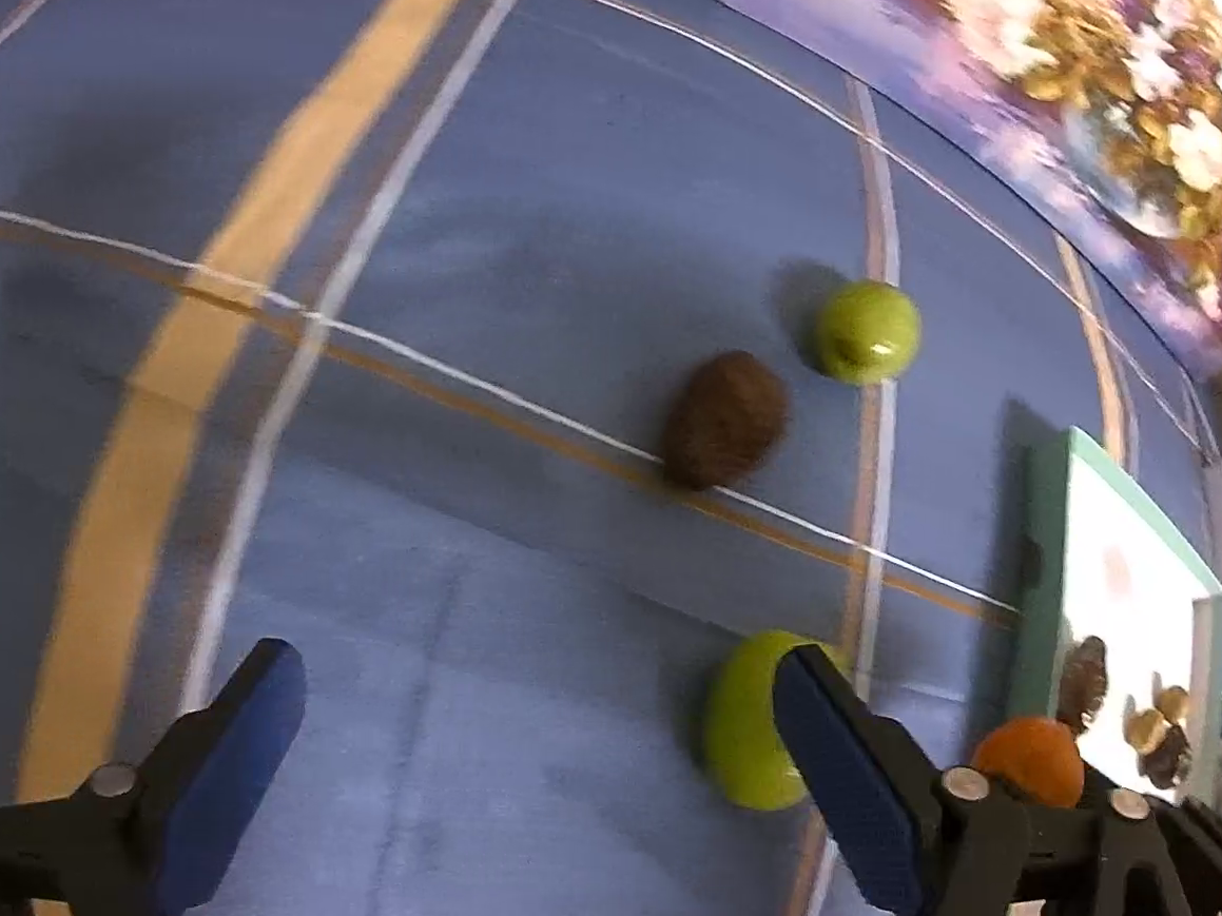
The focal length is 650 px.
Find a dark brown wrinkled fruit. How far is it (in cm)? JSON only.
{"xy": [724, 424], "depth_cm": 17.7}
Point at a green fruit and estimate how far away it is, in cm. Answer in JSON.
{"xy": [871, 325], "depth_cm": 19.7}
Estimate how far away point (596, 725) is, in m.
0.17
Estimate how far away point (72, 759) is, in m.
0.12
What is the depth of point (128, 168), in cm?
17.5
